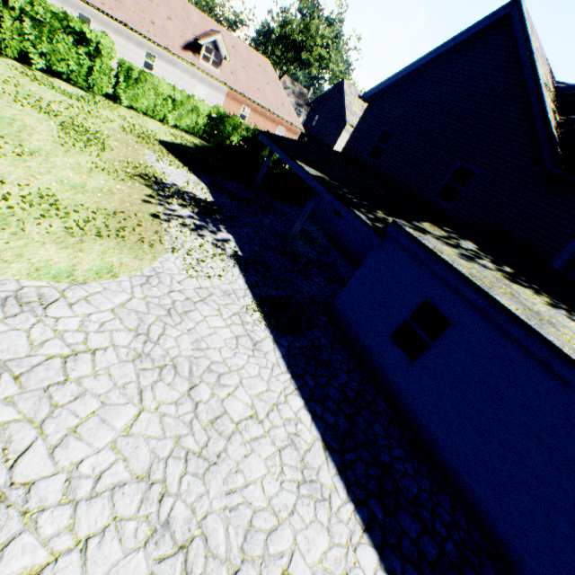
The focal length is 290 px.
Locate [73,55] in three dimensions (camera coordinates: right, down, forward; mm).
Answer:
(-10656, -11549, 14297)

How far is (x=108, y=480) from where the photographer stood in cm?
345

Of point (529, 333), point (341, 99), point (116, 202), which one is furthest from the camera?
point (341, 99)

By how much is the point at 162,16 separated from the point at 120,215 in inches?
1209

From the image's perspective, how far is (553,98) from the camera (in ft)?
38.3

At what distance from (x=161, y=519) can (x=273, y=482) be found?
5.30 feet

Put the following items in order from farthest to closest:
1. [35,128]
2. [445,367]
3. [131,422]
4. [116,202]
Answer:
[35,128] > [116,202] > [445,367] > [131,422]

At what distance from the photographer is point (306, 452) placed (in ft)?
16.5

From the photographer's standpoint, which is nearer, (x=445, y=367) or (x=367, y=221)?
(x=445, y=367)

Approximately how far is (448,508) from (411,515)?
1.09 meters

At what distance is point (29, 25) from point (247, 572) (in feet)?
70.5

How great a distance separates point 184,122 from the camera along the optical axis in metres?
18.6

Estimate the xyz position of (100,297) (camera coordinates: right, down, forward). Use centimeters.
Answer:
(-356, 20, 546)

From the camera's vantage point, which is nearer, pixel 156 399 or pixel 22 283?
pixel 156 399

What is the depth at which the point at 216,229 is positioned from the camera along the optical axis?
10219 millimetres

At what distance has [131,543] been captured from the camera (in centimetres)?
313

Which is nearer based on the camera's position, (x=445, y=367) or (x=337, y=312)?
(x=445, y=367)

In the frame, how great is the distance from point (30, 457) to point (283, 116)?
127 ft

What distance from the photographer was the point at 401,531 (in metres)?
4.73

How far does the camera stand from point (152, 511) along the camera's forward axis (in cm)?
342

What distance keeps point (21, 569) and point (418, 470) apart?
6.25 m

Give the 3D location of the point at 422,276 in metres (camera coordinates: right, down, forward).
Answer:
(3.37, -0.28, 7.16)

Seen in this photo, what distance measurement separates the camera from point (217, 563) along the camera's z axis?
3.34 meters
